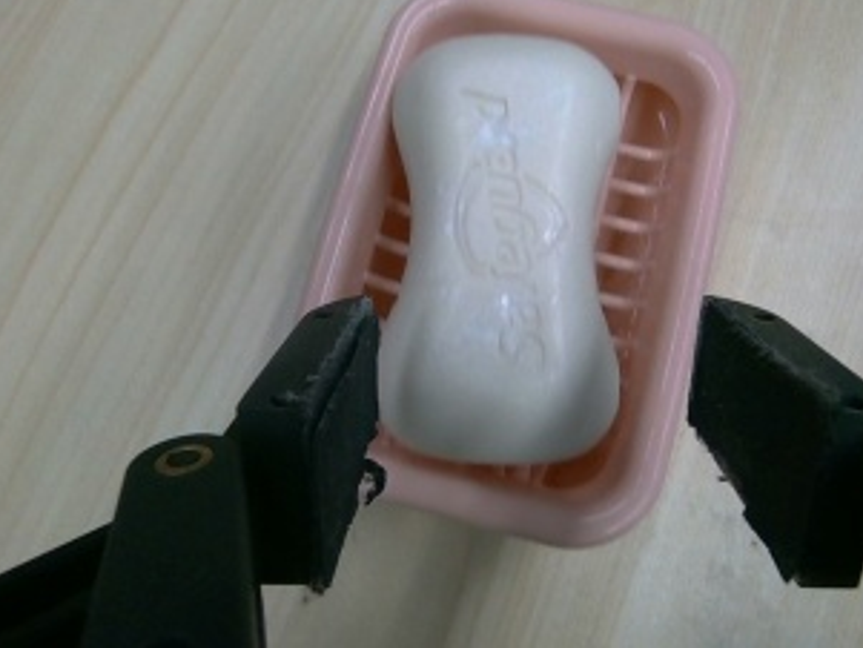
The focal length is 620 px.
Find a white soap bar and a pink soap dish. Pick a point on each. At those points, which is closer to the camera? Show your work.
White soap bar: at (506, 248), depth ≈ 12.1 cm
Pink soap dish: at (692, 144), depth ≈ 14.6 cm
Compare the depths: 12.1 < 14.6
Closer to the camera: white soap bar
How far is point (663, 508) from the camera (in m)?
0.159
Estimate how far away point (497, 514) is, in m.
0.130
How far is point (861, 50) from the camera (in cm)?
18.0
